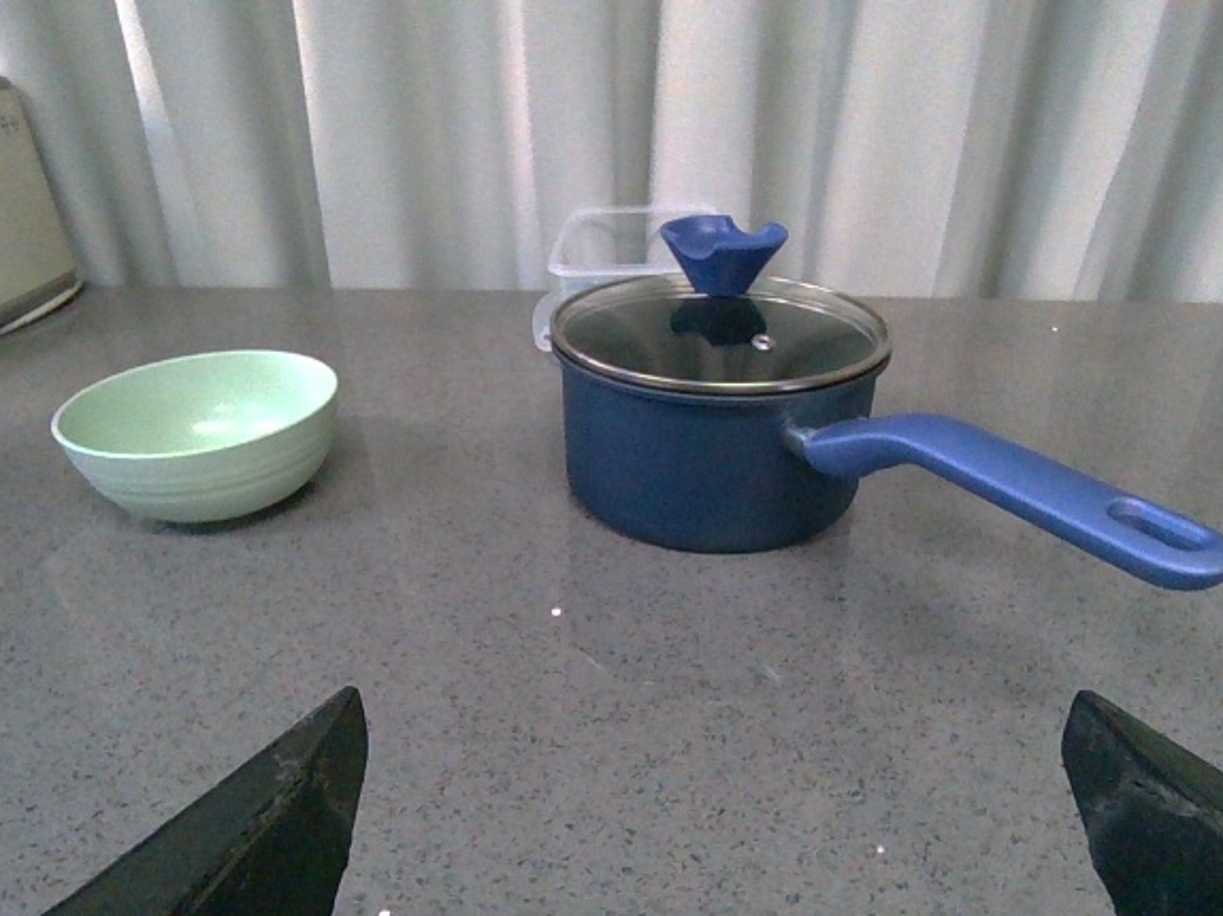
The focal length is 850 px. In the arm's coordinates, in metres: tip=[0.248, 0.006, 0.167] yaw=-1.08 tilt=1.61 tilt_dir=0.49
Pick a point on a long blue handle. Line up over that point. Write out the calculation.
Long blue handle: at (1143, 537)
Spot straight below the gripper: below the image
Error right in the image ≈ 0.144 m
Error up in the image ≈ 0.142 m
Image right, in the arm's axes = (cos(yaw), sin(yaw)) = (cos(-1.08), sin(-1.08)) = (0.471, -0.882)
Image up, in the arm's axes = (-sin(yaw), cos(yaw)) = (0.882, 0.471)
Move = error right × image right + error up × image up = 0.144 × (0.471, -0.882) + 0.142 × (0.882, 0.471) = (0.193, -0.060) m
New position = tip + move = (0.248, 0.006) + (0.193, -0.060) = (0.441, -0.054) m
Length of the move = √(0.193² + (-0.060)²) = 0.202 m
Already lined up (within 0.02 m)? 0.202 ≥ 0.02, so no
